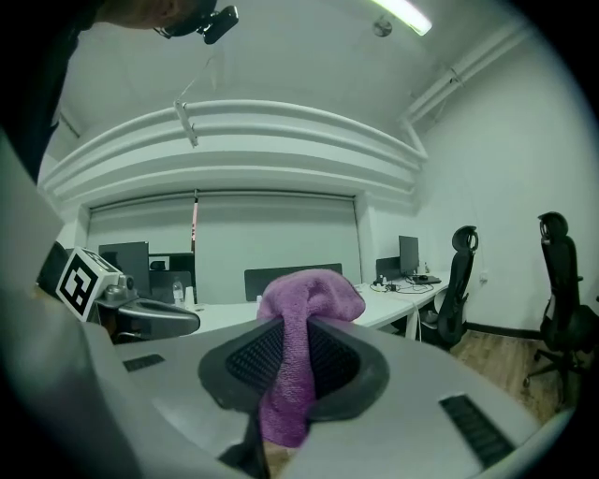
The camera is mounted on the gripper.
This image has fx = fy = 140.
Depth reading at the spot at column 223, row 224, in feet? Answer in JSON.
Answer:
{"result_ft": 4.0}
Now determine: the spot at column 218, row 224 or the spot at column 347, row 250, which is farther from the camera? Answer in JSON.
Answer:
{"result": "spot at column 347, row 250"}
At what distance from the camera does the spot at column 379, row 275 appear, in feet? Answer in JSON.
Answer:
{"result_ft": 4.3}
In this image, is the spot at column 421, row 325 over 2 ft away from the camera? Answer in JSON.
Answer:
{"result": true}
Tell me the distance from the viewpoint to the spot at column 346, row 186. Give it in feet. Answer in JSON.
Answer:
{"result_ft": 4.7}
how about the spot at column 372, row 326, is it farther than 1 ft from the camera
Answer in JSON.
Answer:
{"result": true}
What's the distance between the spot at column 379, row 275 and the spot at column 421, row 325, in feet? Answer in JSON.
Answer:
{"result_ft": 2.0}
